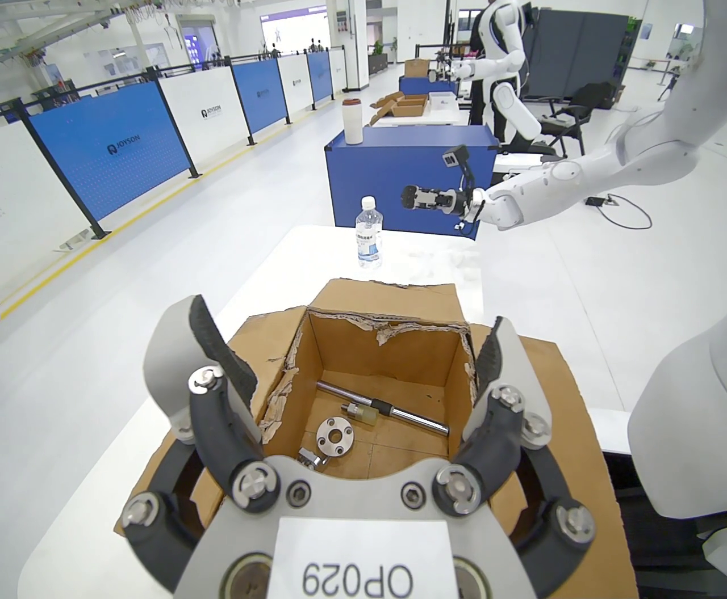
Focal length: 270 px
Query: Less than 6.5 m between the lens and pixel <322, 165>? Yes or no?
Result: yes
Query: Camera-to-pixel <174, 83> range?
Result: The range from the camera to pixel <174, 83> is 2.77 m.
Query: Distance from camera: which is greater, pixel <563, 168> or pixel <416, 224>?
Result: In this photo, of pixel <563, 168> and pixel <416, 224>, the more distant one is pixel <416, 224>.
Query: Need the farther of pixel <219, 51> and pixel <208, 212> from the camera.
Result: As for pixel <219, 51> and pixel <208, 212>, the farther away is pixel <219, 51>.
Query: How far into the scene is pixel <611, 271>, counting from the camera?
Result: From the viewpoint of this photo, pixel <611, 271> is 1.57 m away.
